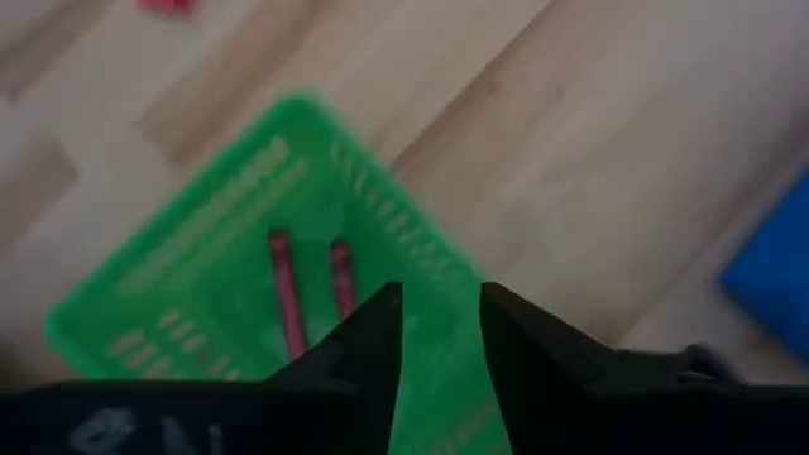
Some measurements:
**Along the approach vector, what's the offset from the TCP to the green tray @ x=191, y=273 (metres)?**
I'd say 0.07 m.

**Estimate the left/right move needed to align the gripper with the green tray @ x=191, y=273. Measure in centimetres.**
11 cm left to line up with the green tray @ x=191, y=273.

